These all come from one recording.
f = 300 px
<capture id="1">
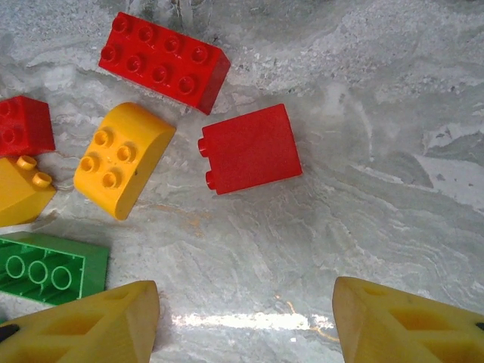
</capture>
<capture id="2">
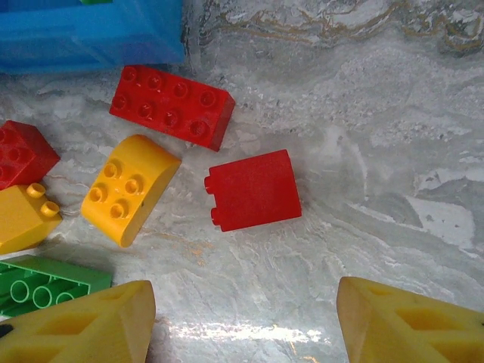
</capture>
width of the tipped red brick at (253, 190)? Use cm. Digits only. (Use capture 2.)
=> 4
